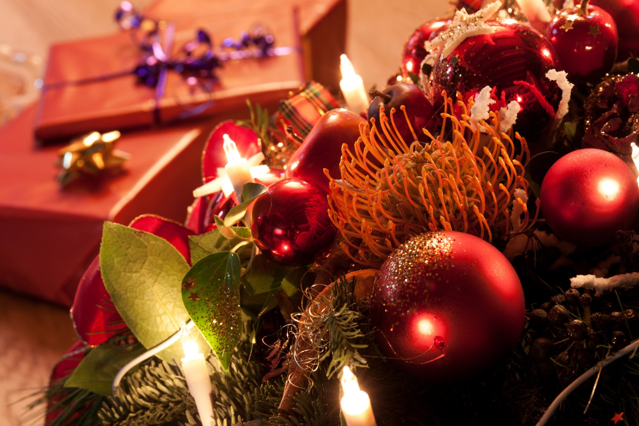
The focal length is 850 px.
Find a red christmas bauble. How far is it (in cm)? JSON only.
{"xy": [447, 305], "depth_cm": 34.4}
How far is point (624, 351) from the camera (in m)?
0.332
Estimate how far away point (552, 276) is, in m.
0.390
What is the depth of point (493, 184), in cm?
38.8
